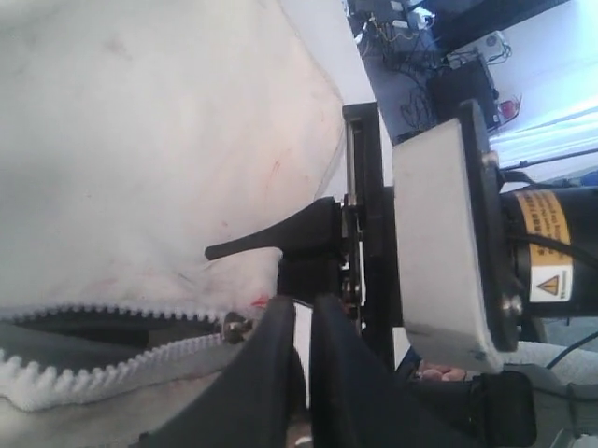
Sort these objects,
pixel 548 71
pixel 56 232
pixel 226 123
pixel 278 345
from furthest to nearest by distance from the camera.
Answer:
1. pixel 548 71
2. pixel 226 123
3. pixel 56 232
4. pixel 278 345

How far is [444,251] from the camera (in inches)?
5.77

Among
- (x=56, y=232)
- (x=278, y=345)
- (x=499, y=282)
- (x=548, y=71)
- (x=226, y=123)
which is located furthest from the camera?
(x=548, y=71)

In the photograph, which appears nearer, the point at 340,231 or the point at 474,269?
the point at 474,269

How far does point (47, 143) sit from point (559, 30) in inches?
160.54

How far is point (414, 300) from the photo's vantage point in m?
0.15

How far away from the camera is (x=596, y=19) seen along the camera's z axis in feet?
11.01

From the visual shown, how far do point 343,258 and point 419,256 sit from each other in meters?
0.07

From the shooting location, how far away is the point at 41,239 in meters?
0.21

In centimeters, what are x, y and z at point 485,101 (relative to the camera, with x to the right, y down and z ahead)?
(139.3, -75.8, 344.1)

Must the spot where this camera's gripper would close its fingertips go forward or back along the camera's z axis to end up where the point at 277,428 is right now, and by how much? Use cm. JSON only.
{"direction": "back", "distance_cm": 5.6}

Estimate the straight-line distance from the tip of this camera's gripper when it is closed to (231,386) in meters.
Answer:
0.05

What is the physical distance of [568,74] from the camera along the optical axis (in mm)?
3483

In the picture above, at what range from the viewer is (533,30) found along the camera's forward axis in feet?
11.72

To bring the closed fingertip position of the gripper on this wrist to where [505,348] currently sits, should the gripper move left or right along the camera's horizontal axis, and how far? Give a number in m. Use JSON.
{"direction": "right", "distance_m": 0.061}

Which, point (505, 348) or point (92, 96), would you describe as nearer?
point (505, 348)

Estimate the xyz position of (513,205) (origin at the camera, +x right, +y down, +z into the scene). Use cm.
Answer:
(8.6, 0.1, 18.5)

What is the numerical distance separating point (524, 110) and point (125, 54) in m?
3.93

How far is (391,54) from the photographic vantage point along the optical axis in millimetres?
3124

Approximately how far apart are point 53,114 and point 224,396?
0.20 m

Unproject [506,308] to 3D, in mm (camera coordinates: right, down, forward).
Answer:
(62, 31, 138)

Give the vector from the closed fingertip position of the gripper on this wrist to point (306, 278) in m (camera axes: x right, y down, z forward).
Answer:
(0.003, 0.005, 0.103)

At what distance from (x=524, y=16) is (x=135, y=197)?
13.070 ft

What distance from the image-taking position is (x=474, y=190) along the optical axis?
14.6 cm

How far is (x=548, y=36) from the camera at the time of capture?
138.82 inches

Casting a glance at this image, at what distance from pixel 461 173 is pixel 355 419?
0.10m

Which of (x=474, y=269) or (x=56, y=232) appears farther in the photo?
(x=56, y=232)
